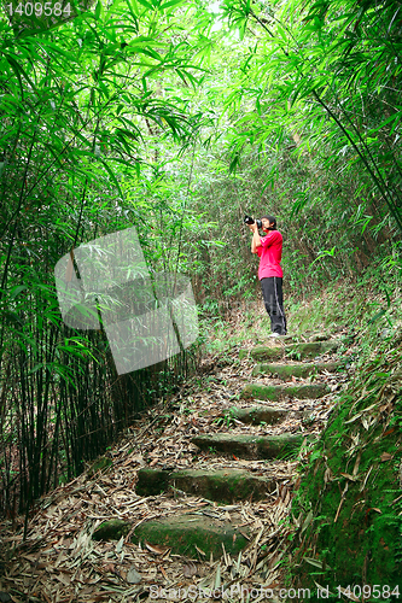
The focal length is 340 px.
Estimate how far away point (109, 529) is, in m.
1.618
